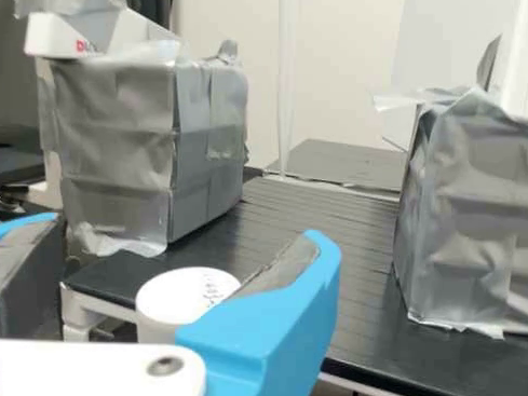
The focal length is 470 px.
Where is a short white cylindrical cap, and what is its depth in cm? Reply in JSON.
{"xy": [177, 297], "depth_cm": 18.1}
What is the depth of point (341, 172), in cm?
55.6
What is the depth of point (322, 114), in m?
1.152
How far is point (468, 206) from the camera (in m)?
0.235
